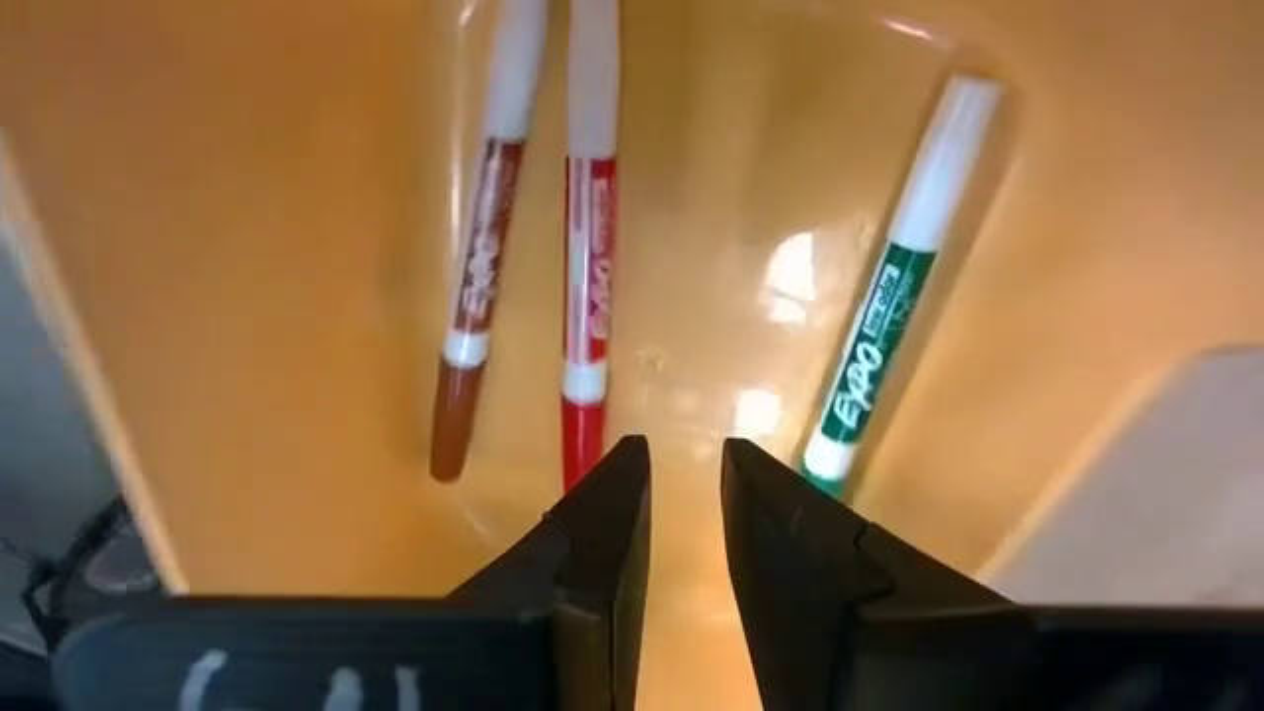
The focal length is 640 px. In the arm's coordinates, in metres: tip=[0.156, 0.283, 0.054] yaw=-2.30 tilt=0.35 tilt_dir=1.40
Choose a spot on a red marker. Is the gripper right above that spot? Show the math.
Red marker: at (585, 267)
Going straight down, the gripper lands at: (742, 340)
Error right in the image ~ -0.034 m
Error up in the image ~ 0.019 m
Image right, in the arm's axes = (cos(yaw), sin(yaw)) = (cos(-2.30), sin(-2.30)) = (-0.666, -0.746)
Image up, in the arm's axes = (-sin(yaw), cos(yaw)) = (0.746, -0.666)
Move = error right * image right + error up * image up = -0.034 * (-0.666, -0.746) + 0.019 * (0.746, -0.666) = (0.037, 0.013) m
New position = tip + move = (0.156, 0.283) + (0.037, 0.013) = (0.193, 0.296) m
Distance to move = sqrt(0.037**2 + 0.013**2) = 0.039 m
Lined up (within 0.02 m)? 0.039 >= 0.02, so no
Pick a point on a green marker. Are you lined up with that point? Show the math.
Green marker: at (954, 137)
Going straight down, the gripper lands at: (742, 340)
Error right in the image ~ 0.034 m
Error up in the image ~ 0.049 m
Image right, in the arm's axes = (cos(yaw), sin(yaw)) = (cos(-2.30), sin(-2.30)) = (-0.666, -0.746)
Image up, in the arm's axes = (-sin(yaw), cos(yaw)) = (0.746, -0.666)
Move = error right * image right + error up * image up = 0.034 * (-0.666, -0.746) + 0.049 * (0.746, -0.666) = (0.014, -0.058) m
New position = tip + move = (0.156, 0.283) + (0.014, -0.058) = (0.170, 0.225) m
Distance to move = sqrt(0.014**2 + (-0.058)**2) = 0.060 m
Lined up (within 0.02 m)? 0.060 >= 0.02, so no
